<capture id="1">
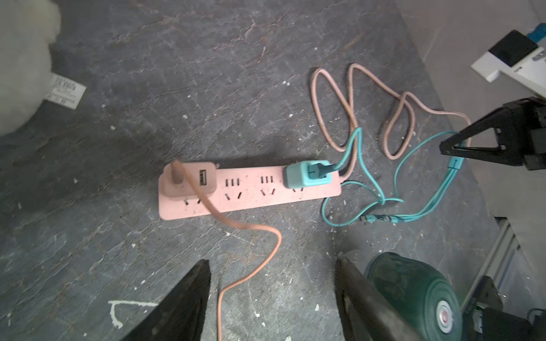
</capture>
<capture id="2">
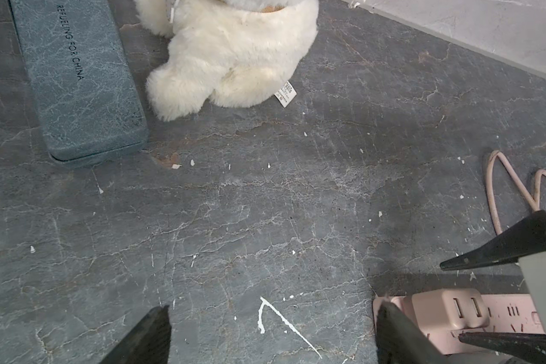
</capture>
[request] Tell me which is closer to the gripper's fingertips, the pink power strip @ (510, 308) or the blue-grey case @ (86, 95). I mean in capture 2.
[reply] blue-grey case
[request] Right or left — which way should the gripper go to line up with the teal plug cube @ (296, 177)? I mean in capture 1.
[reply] right
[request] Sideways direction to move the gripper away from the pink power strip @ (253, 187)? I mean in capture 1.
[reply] right
